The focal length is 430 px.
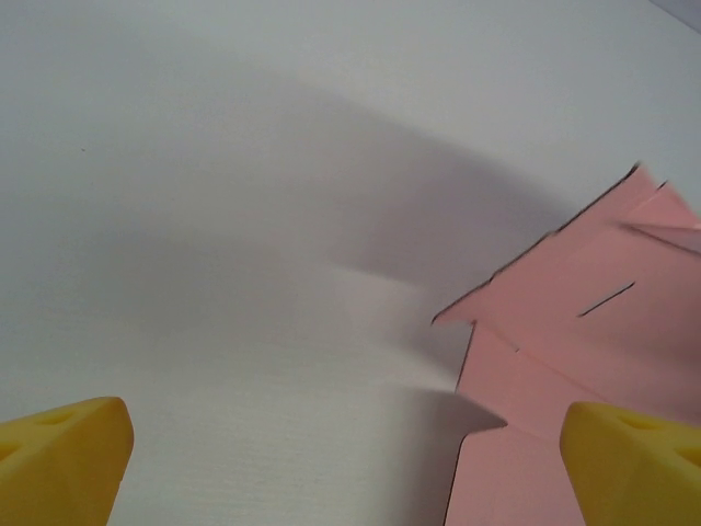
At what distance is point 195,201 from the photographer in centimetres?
21.7

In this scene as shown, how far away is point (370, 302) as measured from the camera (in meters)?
0.242

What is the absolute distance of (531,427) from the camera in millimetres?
256

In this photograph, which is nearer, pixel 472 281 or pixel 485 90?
pixel 472 281

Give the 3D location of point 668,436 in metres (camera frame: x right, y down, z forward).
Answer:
(0.056, 0.030, 0.074)

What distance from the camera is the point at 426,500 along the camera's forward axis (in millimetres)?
224

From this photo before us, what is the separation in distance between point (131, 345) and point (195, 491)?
6.8 cm

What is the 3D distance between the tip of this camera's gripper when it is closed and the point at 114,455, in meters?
0.051

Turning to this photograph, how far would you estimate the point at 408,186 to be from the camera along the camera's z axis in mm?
275

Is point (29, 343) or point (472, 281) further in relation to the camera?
point (472, 281)

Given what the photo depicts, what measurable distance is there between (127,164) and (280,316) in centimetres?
10.5

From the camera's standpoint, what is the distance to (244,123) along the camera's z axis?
0.786ft

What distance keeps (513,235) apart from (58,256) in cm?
27.1

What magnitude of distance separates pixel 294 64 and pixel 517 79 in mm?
196

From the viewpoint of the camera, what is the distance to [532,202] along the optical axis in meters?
0.320

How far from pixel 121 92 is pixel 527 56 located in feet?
1.057

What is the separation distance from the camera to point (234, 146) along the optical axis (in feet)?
0.766

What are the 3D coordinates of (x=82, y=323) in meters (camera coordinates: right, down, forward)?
(-0.114, 0.026, 0.183)

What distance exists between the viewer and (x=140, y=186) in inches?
8.18

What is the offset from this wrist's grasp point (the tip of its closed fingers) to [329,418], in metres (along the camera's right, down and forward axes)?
(-0.011, 0.043, 0.122)

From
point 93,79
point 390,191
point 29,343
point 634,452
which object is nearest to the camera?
point 634,452

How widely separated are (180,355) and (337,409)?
0.082m

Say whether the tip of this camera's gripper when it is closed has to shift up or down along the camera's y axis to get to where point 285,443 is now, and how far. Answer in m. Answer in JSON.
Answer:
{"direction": "down", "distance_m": 0.051}

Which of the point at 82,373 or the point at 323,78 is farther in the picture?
the point at 323,78

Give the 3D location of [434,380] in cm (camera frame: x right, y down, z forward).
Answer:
(5.0, 6.7, 24.6)

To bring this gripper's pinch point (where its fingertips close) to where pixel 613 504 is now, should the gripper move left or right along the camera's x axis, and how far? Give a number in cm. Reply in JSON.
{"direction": "right", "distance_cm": 4.7}

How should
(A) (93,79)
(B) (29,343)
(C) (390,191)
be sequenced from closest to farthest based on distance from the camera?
(B) (29,343)
(A) (93,79)
(C) (390,191)
